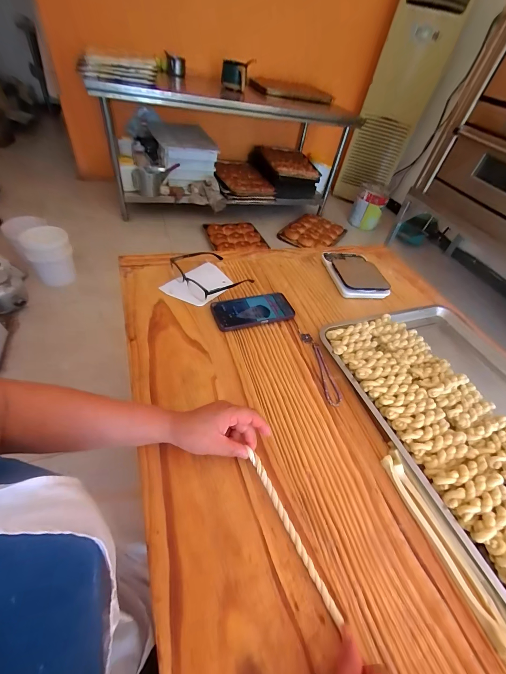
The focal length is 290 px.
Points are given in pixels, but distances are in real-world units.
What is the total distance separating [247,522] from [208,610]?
0.086m

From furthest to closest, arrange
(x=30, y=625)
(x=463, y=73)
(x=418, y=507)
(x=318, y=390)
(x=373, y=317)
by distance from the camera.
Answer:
(x=463, y=73) → (x=373, y=317) → (x=318, y=390) → (x=418, y=507) → (x=30, y=625)

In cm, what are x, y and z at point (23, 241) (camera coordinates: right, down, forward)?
(-115.8, -48.4, 146.2)

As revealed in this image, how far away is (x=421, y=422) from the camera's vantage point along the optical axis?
0.440 meters

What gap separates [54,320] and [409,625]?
1657 millimetres

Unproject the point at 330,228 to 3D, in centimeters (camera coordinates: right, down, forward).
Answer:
(60.8, -84.9, 227.5)

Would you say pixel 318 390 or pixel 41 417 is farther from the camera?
pixel 318 390

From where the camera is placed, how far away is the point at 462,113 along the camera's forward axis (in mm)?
1311

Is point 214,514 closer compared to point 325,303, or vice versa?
point 214,514

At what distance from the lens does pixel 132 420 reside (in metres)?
0.361

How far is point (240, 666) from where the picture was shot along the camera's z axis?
10.55 inches

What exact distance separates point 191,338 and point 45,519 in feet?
1.087

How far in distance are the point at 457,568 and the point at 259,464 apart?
261 mm

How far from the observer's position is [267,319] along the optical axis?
56.9cm

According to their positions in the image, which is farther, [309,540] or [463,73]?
[463,73]

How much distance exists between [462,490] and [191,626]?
35.9 cm

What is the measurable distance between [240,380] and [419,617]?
349 millimetres

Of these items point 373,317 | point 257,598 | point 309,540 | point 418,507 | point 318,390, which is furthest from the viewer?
point 373,317

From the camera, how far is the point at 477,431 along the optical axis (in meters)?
0.443

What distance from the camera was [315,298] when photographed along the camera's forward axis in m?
0.676

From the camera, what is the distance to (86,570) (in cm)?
23.5

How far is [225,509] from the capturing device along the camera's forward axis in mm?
352

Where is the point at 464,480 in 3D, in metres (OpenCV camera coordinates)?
(0.282, 0.192, 0.387)
